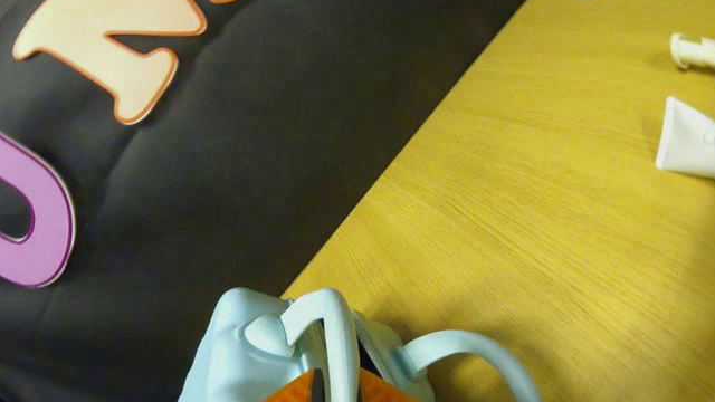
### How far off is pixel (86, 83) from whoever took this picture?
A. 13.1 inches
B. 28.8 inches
A

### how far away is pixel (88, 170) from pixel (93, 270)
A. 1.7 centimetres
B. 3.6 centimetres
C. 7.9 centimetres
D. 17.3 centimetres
D

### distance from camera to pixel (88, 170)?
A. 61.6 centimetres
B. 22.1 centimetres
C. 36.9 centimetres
C

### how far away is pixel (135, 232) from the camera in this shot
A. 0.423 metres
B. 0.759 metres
A

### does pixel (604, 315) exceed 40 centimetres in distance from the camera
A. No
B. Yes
A

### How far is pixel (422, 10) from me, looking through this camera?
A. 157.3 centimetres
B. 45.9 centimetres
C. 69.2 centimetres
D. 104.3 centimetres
B

